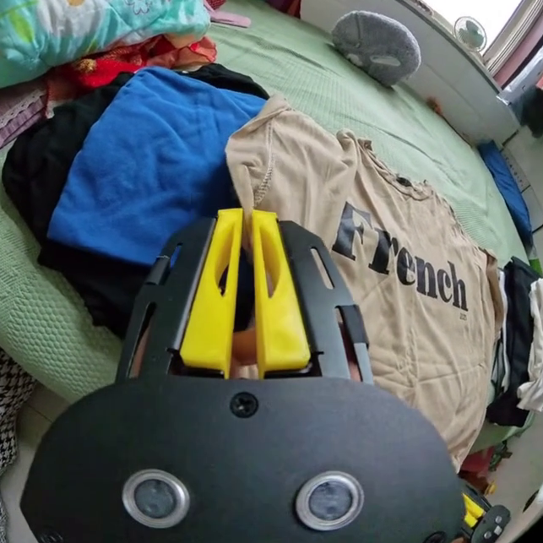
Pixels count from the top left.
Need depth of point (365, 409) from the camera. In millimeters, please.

54 millimeters from the camera.

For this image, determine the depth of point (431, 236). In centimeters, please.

About 42 centimeters.

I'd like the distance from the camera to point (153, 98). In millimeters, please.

Roughly 198 millimeters.

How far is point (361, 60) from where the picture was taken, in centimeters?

Estimated at 73 centimeters.

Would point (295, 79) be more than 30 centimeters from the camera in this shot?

Yes.

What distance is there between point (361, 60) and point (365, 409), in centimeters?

I get 122 centimeters.

